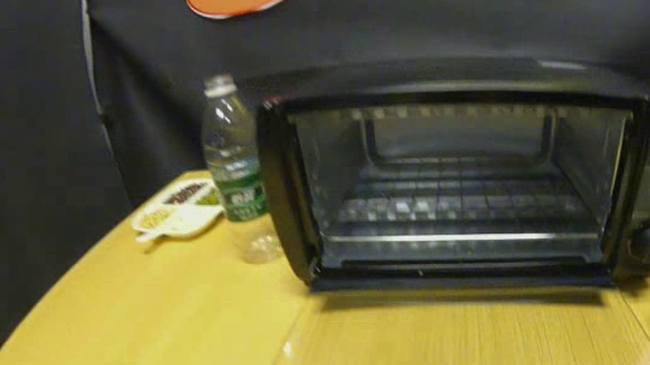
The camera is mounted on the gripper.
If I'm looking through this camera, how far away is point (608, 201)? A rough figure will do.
24 cm.
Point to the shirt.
I don't see any shirt in this image.
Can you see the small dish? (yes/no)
Yes.
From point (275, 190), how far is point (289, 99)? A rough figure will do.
8 cm.
